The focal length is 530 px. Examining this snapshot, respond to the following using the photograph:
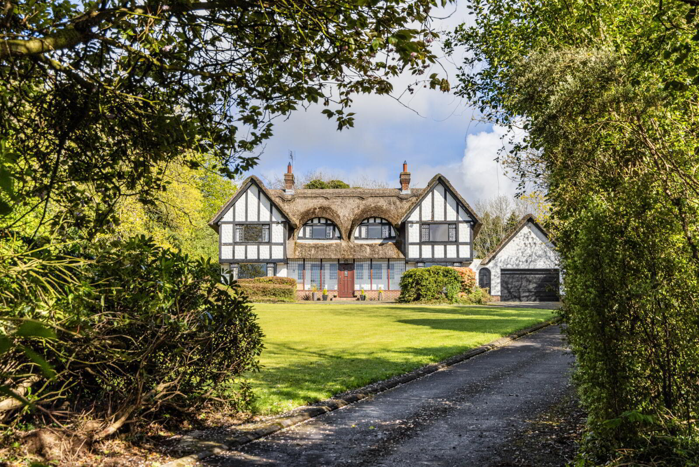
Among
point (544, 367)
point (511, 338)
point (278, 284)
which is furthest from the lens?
point (278, 284)

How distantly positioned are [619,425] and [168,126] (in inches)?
211

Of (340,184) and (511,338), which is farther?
(340,184)

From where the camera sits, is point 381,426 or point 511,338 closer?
point 381,426

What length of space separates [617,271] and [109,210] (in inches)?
218

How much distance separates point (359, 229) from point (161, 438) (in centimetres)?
3893

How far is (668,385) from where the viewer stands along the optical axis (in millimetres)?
4820

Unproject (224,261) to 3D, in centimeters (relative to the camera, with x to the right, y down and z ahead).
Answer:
(-1014, 226, 4319)

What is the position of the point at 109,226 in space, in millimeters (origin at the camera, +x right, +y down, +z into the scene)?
(-3037, -94, 6762)

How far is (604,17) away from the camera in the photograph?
9.08 meters

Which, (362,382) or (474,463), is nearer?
(474,463)

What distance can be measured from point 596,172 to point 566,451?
3.12 metres

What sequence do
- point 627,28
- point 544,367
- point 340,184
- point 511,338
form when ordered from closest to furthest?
point 627,28 < point 544,367 < point 511,338 < point 340,184

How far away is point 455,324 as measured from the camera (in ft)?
70.1

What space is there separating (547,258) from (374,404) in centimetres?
3812

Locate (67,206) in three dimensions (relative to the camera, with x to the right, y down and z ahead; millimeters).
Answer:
(-3301, -312, 6246)

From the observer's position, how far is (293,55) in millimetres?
6125

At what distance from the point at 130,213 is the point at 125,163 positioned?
67.6 ft

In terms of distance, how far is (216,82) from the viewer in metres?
6.15

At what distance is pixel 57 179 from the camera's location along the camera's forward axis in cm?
658

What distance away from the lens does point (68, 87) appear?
5.69 meters

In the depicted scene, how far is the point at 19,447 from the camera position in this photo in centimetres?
505

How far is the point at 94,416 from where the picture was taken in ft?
18.9
